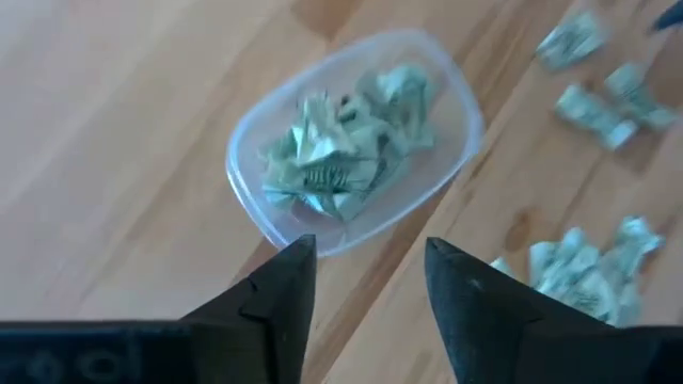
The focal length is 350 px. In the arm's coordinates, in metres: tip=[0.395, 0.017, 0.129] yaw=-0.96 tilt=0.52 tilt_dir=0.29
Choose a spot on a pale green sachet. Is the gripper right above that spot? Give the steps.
Pale green sachet: at (624, 83)
Where the gripper would land: (326, 249)
Gap right in the image ≈ 0.243 m
Gap up in the image ≈ 0.134 m
Image right, in the arm's axes = (cos(yaw), sin(yaw)) = (cos(-0.96), sin(-0.96)) = (0.574, -0.819)
Image up, in the arm's axes = (-sin(yaw), cos(yaw)) = (0.819, 0.574)
Move = gap right · image right + gap up · image up = 0.243 · (0.574, -0.819) + 0.134 · (0.819, 0.574) = (0.249, -0.122) m
New position = tip + move = (0.395, 0.017) + (0.249, -0.122) = (0.644, -0.105) m
Length of the move = √(0.249² + (-0.122)²) = 0.277 m
Lined up (within 0.02 m)? 0.277 ≥ 0.02, so no
